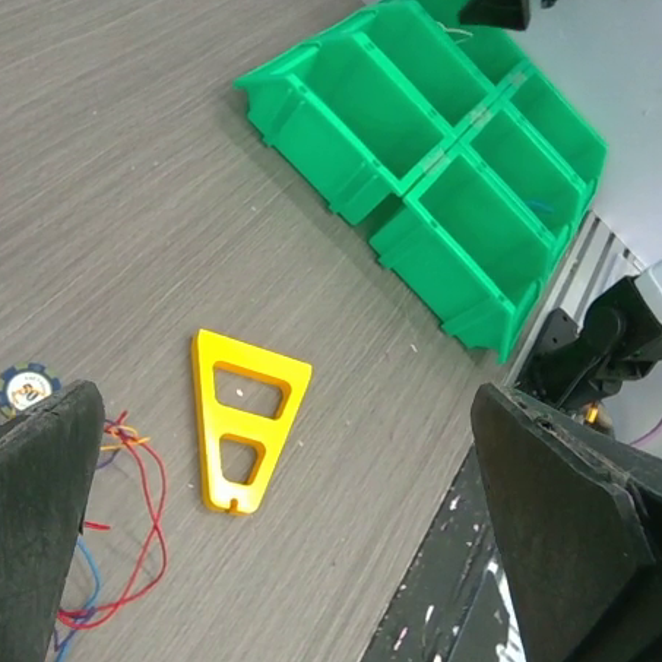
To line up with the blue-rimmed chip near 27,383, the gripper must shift left.
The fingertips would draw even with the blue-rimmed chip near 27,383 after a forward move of 14.8 cm.
